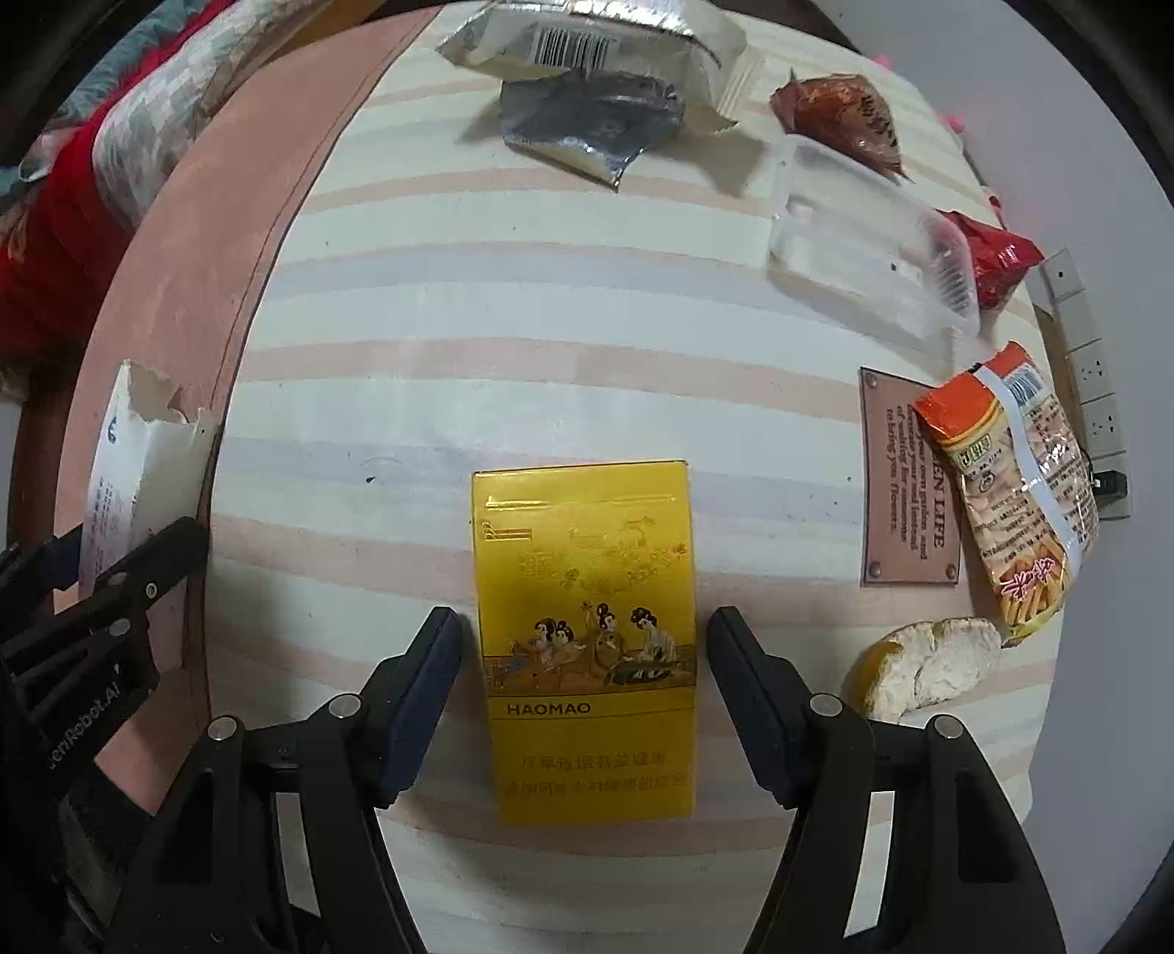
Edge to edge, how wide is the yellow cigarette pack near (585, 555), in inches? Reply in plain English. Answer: For the yellow cigarette pack near (585, 555), the width is 2.3 inches.
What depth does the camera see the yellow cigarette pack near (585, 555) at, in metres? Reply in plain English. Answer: The distance from the camera to the yellow cigarette pack near (585, 555) is 0.120 metres.
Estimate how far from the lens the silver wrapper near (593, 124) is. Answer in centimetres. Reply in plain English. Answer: The camera sees the silver wrapper near (593, 124) at a depth of 13.7 centimetres.
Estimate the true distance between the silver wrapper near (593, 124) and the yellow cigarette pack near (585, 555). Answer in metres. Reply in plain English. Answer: The silver wrapper near (593, 124) and the yellow cigarette pack near (585, 555) are 0.168 metres apart.
